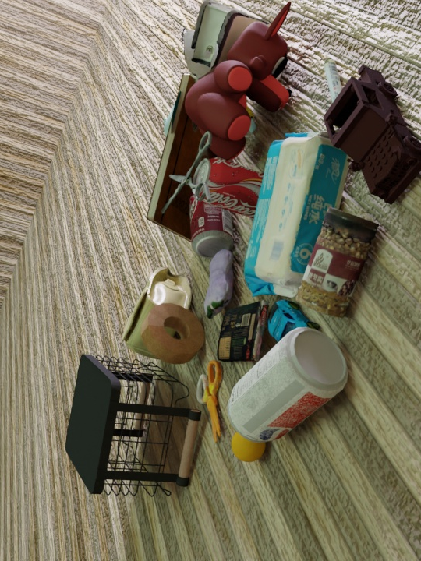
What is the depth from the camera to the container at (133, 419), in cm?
107.9
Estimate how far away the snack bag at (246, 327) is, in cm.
93.0
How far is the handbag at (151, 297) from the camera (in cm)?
118.3
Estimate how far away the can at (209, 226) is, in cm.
108.8
